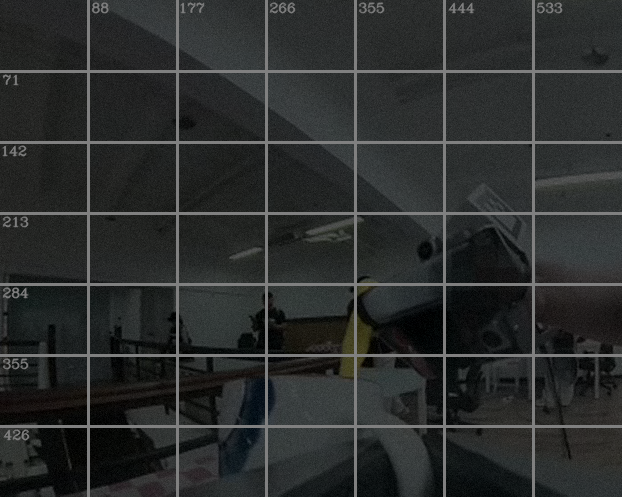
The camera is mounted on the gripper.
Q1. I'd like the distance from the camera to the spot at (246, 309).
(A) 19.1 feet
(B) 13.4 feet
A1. (A)

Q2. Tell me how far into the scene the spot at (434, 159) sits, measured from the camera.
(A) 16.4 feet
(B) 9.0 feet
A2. (B)

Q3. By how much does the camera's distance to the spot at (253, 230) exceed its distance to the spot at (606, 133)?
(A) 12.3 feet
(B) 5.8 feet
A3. (A)

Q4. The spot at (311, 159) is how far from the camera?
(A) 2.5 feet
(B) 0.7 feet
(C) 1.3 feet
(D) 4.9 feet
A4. (D)

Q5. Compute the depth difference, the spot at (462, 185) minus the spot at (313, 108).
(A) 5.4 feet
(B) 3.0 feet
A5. (A)

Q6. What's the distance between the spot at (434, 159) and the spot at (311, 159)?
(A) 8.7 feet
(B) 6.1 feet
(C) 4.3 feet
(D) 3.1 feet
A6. (B)

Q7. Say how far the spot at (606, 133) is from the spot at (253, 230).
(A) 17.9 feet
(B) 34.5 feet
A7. (A)

